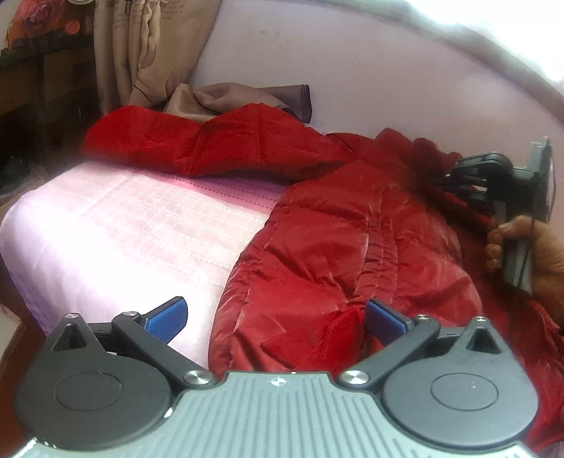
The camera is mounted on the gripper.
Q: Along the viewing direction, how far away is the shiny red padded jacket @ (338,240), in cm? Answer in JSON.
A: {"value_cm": 23.5}
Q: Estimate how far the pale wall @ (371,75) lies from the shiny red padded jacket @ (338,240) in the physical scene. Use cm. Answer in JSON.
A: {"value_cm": 49.9}
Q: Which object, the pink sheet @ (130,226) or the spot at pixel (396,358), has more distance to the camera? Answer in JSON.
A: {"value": "pink sheet @ (130,226)"}
